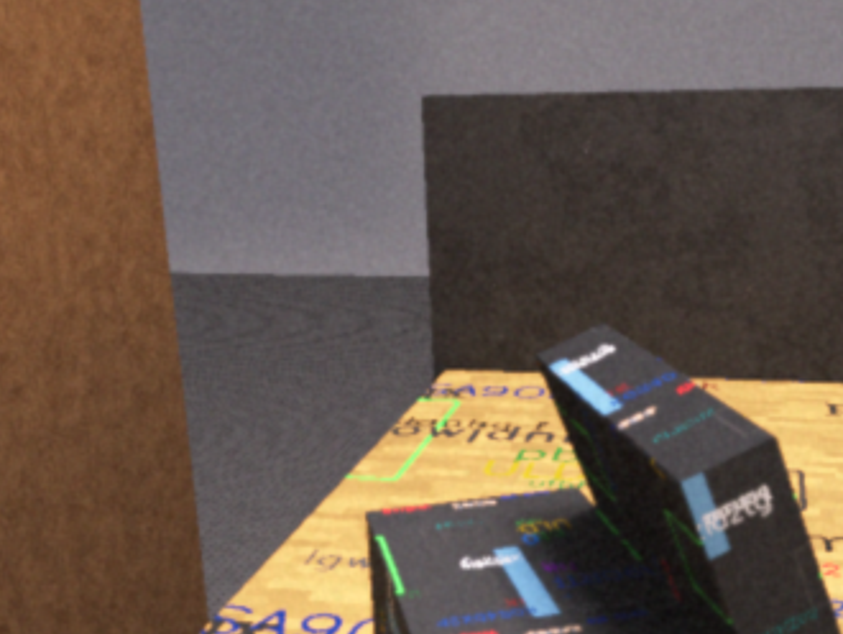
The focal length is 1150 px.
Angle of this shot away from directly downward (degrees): 77°
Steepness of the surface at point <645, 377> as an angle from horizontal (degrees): 21°
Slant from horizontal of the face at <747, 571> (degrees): 90°
